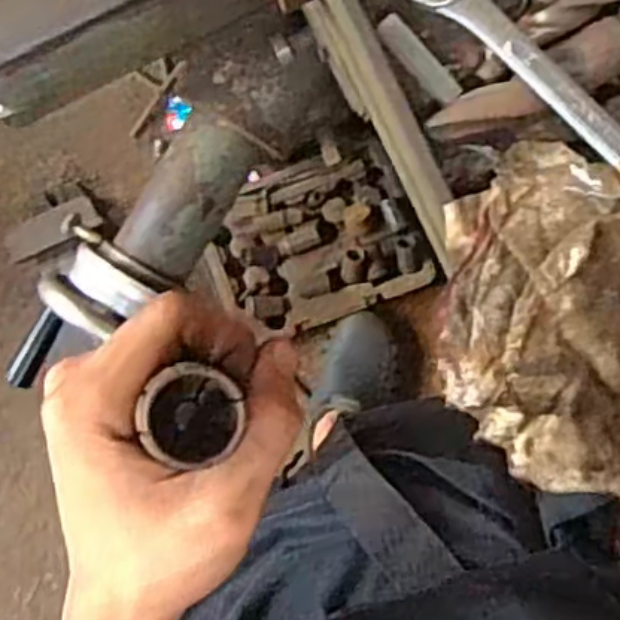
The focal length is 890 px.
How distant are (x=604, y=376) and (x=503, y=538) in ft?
0.318

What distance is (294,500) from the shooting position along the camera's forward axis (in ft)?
1.703

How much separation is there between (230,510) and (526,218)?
0.247m

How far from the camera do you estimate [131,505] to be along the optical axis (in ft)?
0.890

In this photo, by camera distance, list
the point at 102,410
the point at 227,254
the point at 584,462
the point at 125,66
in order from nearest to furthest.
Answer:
the point at 102,410, the point at 584,462, the point at 125,66, the point at 227,254

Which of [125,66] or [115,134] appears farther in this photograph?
[115,134]

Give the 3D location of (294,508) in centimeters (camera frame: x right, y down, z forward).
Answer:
(-0.9, 11.5, 51.2)

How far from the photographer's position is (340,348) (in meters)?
1.378

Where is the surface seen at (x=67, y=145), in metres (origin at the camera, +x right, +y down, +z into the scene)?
(-0.386, -0.262, 1.430)

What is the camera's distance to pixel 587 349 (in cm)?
44.5

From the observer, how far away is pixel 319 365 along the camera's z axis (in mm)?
1386

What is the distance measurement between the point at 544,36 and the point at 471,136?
6.0 cm

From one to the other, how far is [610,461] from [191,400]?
0.879 feet

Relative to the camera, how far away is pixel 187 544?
27.2 centimetres

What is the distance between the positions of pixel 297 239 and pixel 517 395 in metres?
0.911

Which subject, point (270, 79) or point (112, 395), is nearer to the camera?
point (112, 395)

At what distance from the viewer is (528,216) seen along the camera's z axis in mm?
447

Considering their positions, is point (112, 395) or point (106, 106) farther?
point (106, 106)

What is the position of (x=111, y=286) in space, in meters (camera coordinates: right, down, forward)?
(-0.160, -0.018, 0.718)

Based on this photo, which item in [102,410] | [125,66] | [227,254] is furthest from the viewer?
[227,254]

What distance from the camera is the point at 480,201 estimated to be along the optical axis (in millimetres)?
460

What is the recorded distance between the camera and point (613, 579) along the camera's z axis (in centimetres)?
39.3

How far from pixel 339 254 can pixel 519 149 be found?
0.874m
